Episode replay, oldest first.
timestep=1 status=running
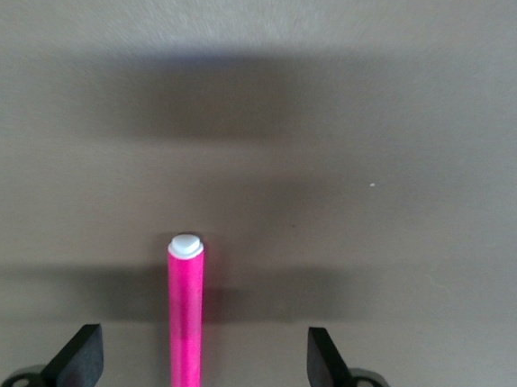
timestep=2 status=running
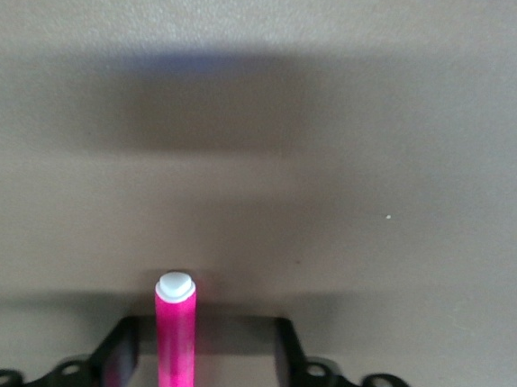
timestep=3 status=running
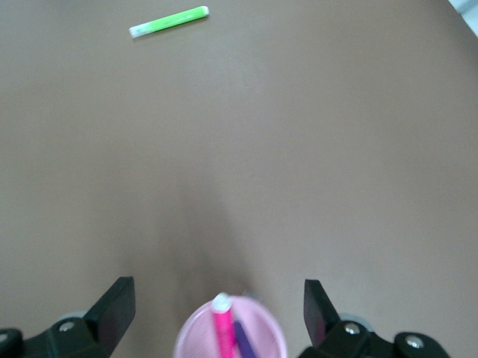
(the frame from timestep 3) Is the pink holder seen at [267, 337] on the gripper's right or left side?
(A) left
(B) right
(B) right
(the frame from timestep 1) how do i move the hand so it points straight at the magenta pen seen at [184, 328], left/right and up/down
1.2 centimeters left, 0.0 centimeters up
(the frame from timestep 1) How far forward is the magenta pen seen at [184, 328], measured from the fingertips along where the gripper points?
0.6 centimeters
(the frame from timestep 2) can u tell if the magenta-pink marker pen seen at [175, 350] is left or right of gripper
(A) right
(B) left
(B) left
